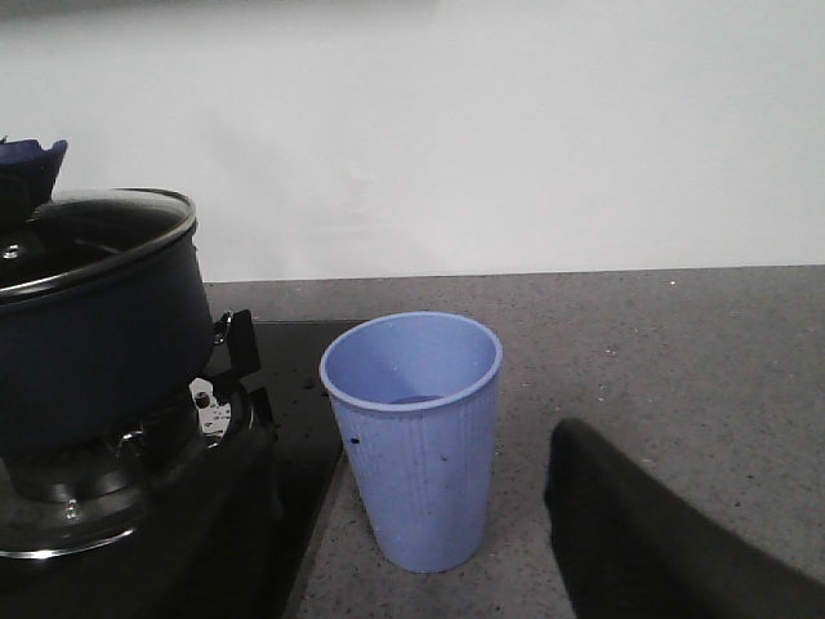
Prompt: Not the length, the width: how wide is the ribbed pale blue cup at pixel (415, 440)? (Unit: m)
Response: I'd estimate 0.070 m.

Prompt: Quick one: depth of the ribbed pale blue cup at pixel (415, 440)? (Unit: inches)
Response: It's 10.2 in away.

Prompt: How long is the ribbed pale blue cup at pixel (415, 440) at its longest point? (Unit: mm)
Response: Probably 122 mm.

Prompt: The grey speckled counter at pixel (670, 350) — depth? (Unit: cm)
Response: Somewhere near 46.5 cm.

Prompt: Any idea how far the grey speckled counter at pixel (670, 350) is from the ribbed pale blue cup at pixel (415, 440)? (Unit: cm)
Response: Roughly 27.9 cm in a straight line.

